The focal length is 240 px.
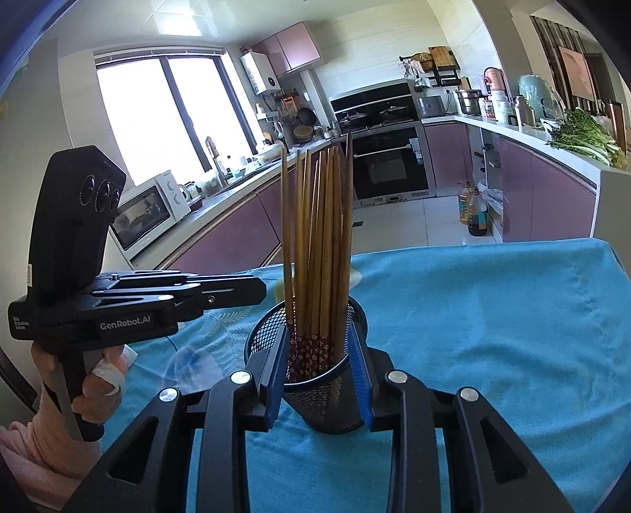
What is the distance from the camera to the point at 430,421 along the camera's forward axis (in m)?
0.06

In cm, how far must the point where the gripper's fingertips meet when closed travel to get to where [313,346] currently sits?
5.0

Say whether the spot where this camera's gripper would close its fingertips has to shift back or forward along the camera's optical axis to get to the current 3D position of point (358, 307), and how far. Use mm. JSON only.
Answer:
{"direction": "forward", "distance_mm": 33}

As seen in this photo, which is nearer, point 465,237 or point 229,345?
point 229,345

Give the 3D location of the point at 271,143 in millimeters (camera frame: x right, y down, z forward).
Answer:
(-447, -1260, 2094)

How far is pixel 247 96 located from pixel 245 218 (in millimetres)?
1725

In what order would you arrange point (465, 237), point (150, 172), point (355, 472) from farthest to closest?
1. point (465, 237)
2. point (150, 172)
3. point (355, 472)

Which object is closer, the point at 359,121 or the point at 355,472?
the point at 355,472

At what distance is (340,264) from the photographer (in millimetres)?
168

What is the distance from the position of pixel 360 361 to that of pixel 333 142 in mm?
2468

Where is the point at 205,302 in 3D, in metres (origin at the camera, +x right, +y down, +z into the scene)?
(-0.064, 0.017, 0.127)

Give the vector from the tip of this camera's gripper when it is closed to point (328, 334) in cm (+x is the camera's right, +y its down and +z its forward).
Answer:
(0.7, 0.8, 4.2)

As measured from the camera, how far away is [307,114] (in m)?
2.43

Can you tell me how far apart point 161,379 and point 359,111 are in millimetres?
2671

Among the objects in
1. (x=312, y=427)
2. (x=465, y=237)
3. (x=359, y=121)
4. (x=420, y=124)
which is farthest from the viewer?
(x=359, y=121)

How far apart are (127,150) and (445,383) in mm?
1794

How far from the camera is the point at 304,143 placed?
2.43 m

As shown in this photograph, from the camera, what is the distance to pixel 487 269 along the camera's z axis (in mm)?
248

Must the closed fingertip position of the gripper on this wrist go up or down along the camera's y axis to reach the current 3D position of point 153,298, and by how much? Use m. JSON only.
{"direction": "up", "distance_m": 0.025}

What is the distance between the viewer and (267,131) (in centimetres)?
208.4

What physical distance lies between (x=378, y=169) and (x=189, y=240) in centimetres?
196.8

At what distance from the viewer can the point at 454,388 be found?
0.17m

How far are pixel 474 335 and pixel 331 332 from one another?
0.491 ft

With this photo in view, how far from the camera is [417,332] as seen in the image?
23.4 cm

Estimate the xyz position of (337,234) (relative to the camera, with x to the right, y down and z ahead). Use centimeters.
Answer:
(1.4, -2.7, 16.8)

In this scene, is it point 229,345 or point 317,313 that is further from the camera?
point 229,345

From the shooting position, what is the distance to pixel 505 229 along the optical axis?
3.575 feet
